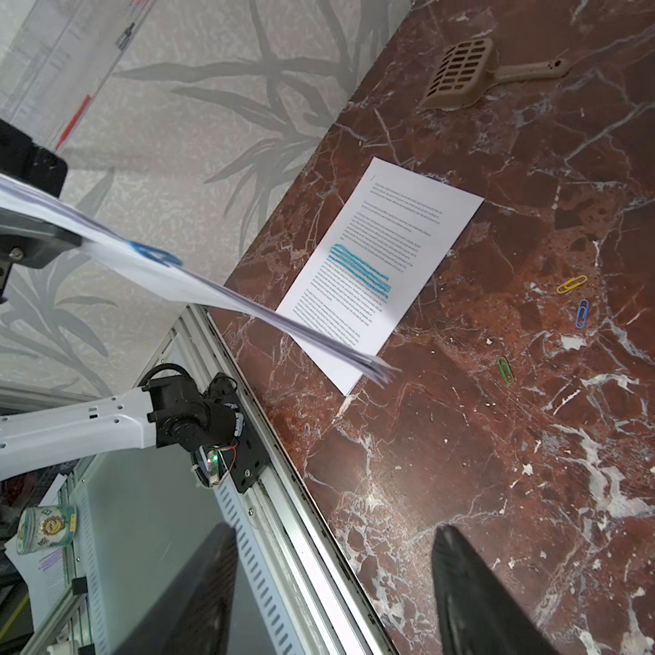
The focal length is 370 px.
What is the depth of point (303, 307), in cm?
60.2
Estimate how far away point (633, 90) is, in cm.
40.0
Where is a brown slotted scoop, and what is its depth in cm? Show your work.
Pixel: (469, 71)
Endpoints: (479, 38), (494, 86)
Apparent span = sqrt((494 - 479)^2 + (86 - 38)^2) = 50 px
Actual span ≈ 6.6 cm
Depth = focal length * actual span / apparent span = 370 * 6.6 / 50 = 48.8 cm
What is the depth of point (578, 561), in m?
0.317
